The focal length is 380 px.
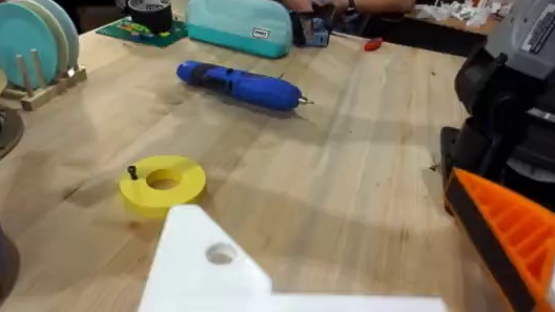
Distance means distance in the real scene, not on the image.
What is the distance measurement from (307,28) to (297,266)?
2.036 ft

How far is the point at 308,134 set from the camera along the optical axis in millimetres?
546

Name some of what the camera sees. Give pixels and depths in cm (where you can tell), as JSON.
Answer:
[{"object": "small dark screw", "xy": [131, 173], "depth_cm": 39.7}, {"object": "yellow disc", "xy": [163, 183], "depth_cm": 42.2}, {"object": "blue screwdriver", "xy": [241, 83], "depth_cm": 58.1}, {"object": "bare white holder", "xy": [209, 272]}]

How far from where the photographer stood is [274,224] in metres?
0.394

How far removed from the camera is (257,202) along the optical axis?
1.370ft

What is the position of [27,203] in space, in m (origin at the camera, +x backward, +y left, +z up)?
(-0.379, 0.251, -0.047)

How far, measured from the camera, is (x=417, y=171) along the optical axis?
50.0 centimetres

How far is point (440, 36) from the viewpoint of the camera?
1.734 meters

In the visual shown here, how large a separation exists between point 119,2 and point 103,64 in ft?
6.946

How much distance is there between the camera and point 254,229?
0.383m

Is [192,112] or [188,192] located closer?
[188,192]

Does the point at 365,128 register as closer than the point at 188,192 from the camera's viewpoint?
No

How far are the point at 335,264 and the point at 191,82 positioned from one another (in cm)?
39.3

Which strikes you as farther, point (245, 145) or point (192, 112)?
point (192, 112)

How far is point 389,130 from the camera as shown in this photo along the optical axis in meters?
0.580

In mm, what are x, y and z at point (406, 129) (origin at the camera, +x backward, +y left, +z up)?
(-589, -196, 40)

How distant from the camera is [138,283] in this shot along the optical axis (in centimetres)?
31.9

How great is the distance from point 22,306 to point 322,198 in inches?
11.61
